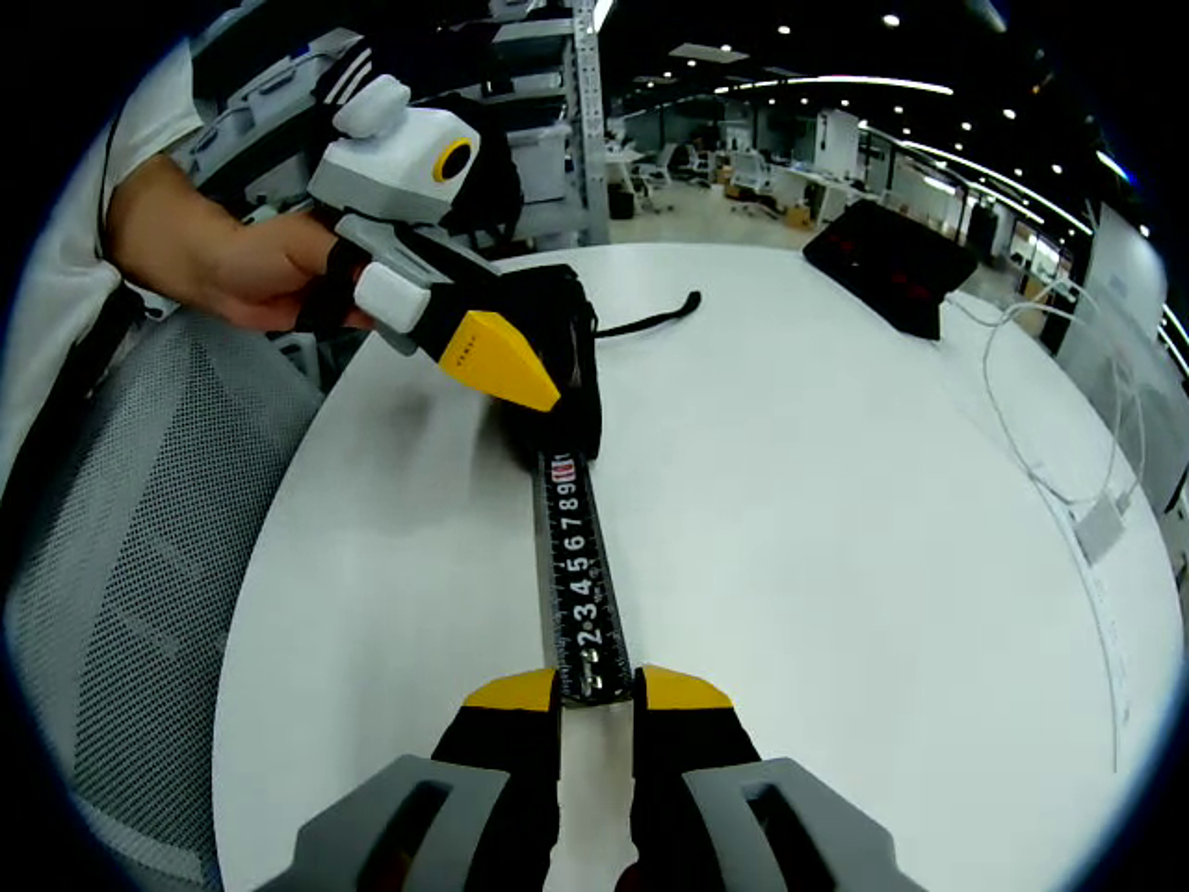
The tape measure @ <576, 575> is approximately 0.02 metres in width.
